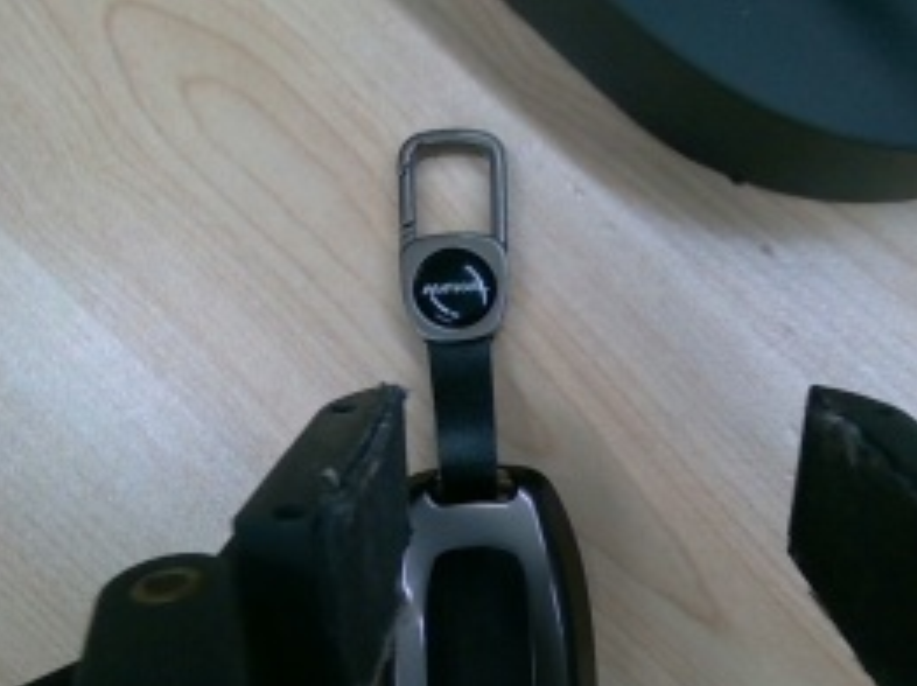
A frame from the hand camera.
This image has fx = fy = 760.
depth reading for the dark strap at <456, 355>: 5.6 inches
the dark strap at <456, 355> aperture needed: 0.4 inches
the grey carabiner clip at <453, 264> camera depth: 5.7 inches
